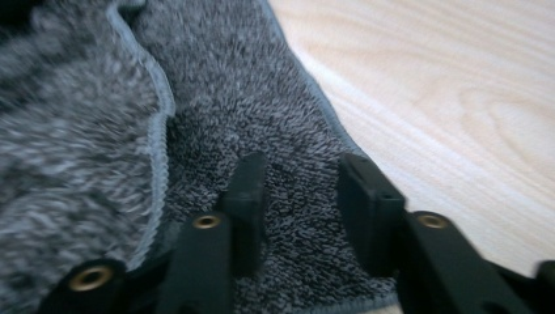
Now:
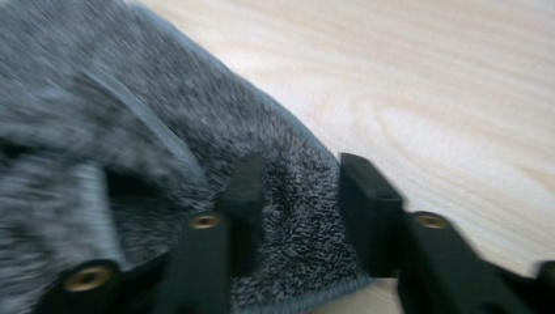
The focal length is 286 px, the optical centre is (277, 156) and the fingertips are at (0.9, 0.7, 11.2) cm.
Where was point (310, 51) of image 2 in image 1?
[415, 35]
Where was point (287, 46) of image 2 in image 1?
[388, 26]
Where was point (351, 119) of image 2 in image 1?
[461, 111]
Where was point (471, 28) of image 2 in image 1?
out of view
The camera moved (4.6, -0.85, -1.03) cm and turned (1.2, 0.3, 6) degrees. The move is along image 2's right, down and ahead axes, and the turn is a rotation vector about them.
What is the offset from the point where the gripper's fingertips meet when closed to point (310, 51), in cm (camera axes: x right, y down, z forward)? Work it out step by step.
Match in image 1: (415, 35)
Lens distortion: small
With the camera's turn undone = (415, 35) rotated by (-1.2, -0.3, -6) degrees = (399, 29)
Parallax in x = 399 − 310 = 89 px
Pixels from centre = 399 − 277 = 122 px
Depth = (focal length × move right − pixels from centre × move ahead) / parallax = (286 × 4.6 − 122 × (-1.03)) / 89 = (1315.6 − (-125.66)) / 89 = 1441.26 / 89 = 16.2 cm
Right of the camera = (x − centre x) × depth / focal length = (310 − 277) × 16.2 / 286 = 1.9 cm
Down from the camera = (y − centre y) × depth / focal length = (51 − 156) × 16.2 / 286 = -5.9 cm
Offset = (right, down, depth) − fingertips = (1.9, -5.9, 16.2) − (0.9, 0.7, 11.2) = (1.0, -6.6, 5.0) cm
Between the fingers? no
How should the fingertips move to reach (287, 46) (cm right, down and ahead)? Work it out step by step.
Match in image 1: (388, 26)
Lens distortion: small
With the camera's turn undone = (388, 26) rotated by (-1.2, -0.3, -6) degrees = (372, 23)
Parallax in x = 372 − 287 = 85 px
Pixels from centre = 372 − 277 = 95 px
Depth = (focal length × move right − pixels from centre × move ahead) / parallax = (286 × 4.6 − 95 × (-1.03)) / 85 = (1315.6 − (-97.85)) / 85 = 1413.45 / 85 = 16.6 cm
Right of the camera = (x − centre x) × depth / focal length = (287 − 277) × 16.6 / 286 = 0.6 cm
Down from the camera = (y − centre y) × depth / focal length = (46 − 156) × 16.6 / 286 = -6.4 cm
Offset = (right, down, depth) − fingertips = (0.6, -6.4, 16.6) − (0.9, 0.7, 11.2) = (-0.3, -7.1, 5.4) cm
Between the fingers? no
